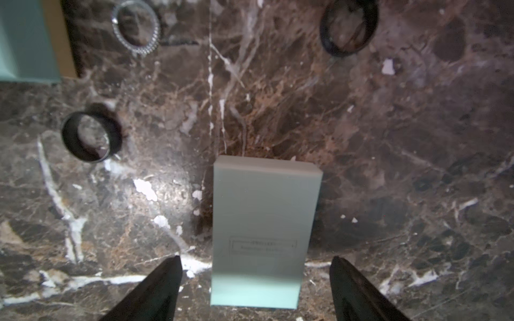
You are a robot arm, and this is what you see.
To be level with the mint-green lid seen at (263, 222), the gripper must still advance 0.6 centimetres.
